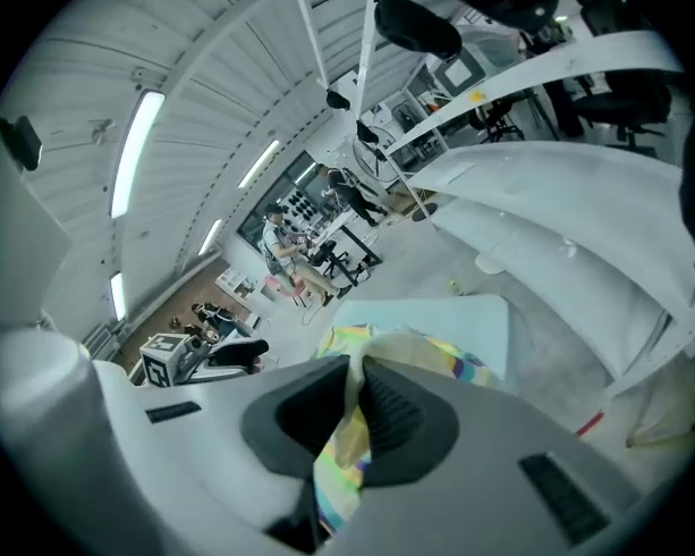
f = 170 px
Is the gap between the camera and the spot at x=477, y=274 smaller than 200 centimetres?
yes
Tell me how far into the scene the spot at x=286, y=353 sits, measured from the camera. I need it in centimetres. Digits only.
244
The spot at x=382, y=194 or the spot at x=401, y=286, which one's closer?
spot at x=401, y=286
which is deeper the spot at x=427, y=331 or the spot at x=333, y=292
spot at x=333, y=292
what is distance of the spot at x=228, y=143 to the camera
I need it in centimetres. Digits only.
204
Find the distance between the spot at x=477, y=274 and the spot at x=427, y=331. I need it in centimetres. Digits only.
104
Could you work out the distance between the spot at x=382, y=194 and the spot at x=333, y=292, in centimetres? Digits only.
317
